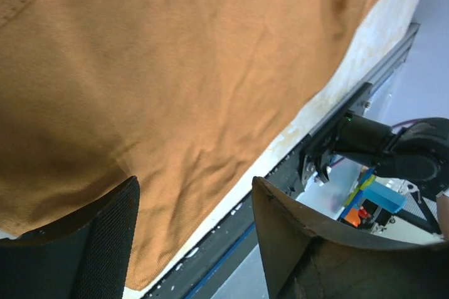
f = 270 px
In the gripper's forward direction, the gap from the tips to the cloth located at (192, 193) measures 2.7 cm.
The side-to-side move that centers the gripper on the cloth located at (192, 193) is 0.3 cm left.
